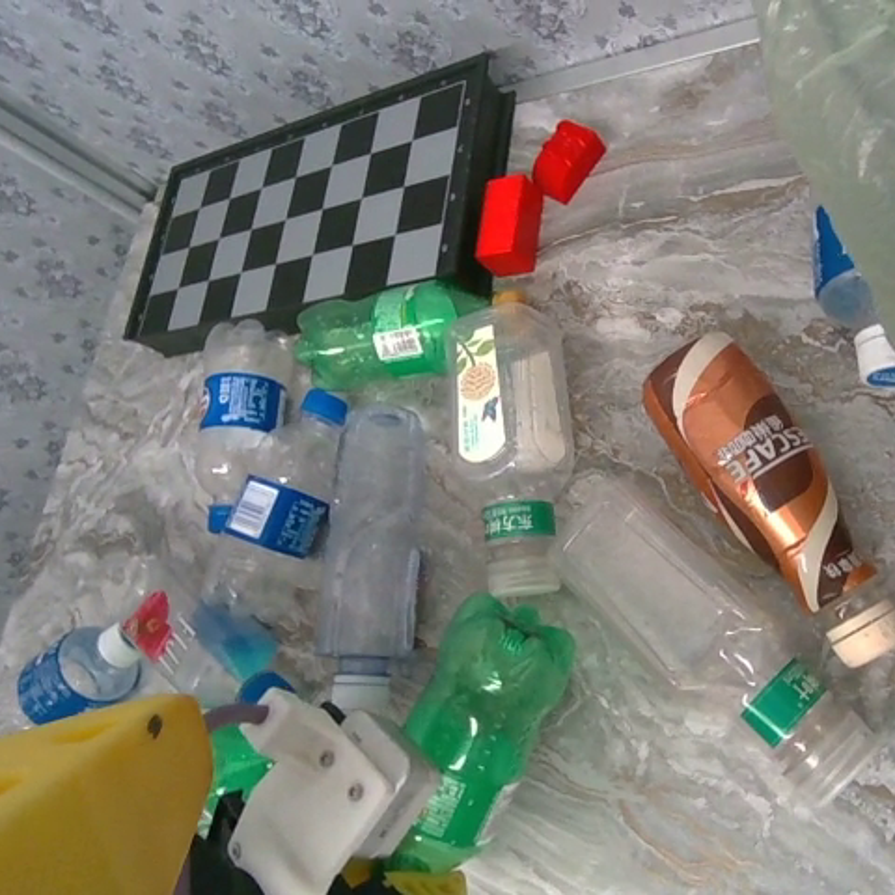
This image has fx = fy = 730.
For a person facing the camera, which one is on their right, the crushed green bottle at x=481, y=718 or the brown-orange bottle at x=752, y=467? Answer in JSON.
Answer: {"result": "the crushed green bottle"}
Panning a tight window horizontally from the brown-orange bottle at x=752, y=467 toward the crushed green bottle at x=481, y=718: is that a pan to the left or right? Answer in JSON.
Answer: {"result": "left"}
